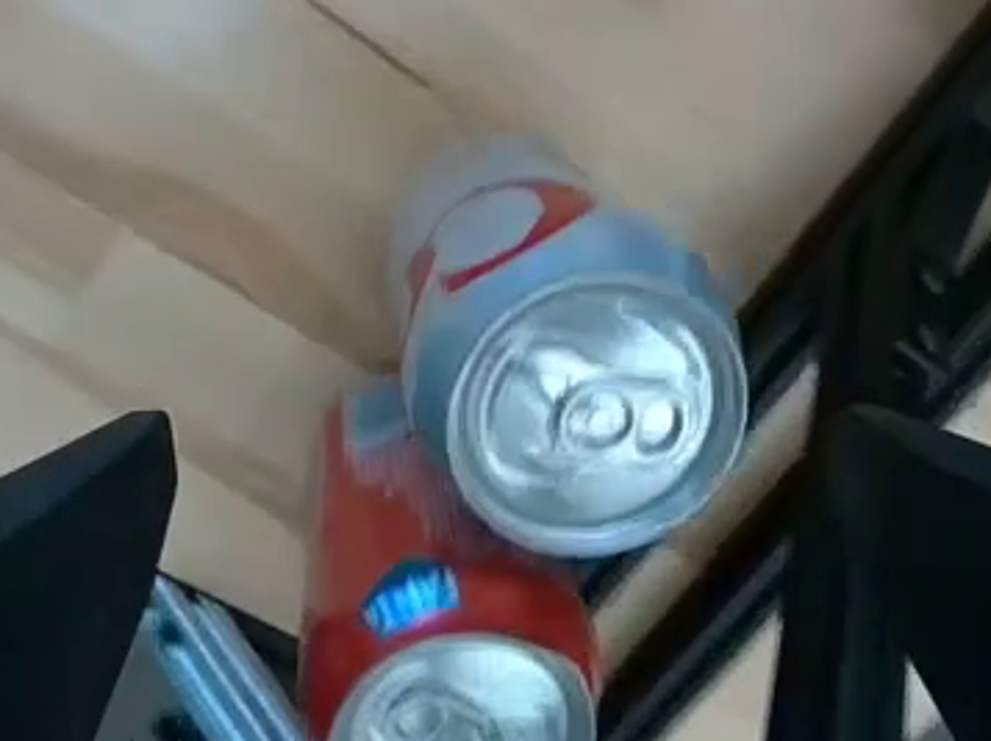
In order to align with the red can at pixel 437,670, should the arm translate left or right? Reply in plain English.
The red can at pixel 437,670 lies to the gripper's left.
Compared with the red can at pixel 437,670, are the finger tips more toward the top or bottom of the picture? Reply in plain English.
The finger tips are nearer the top of the picture than the red can at pixel 437,670.
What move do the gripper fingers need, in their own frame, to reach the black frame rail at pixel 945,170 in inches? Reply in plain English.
I can touch the black frame rail at pixel 945,170 with my fingertips by moving 5.1 in to the right, 0.1 in up and 6.0 in forward.
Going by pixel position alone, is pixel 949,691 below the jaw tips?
Yes.
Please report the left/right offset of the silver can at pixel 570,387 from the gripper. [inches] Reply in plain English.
Taken left-right from the claw, the silver can at pixel 570,387 is located 0.5 in to the right.
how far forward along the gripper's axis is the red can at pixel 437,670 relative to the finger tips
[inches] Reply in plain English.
In the pointing direction, the distance still to close between the jaws and the red can at pixel 437,670 is 1.6 in.
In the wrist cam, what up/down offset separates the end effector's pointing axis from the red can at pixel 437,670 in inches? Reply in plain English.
The vertical component of the red can at pixel 437,670's offset from the gripper axis, in the wrist image, is 2.8 in down.
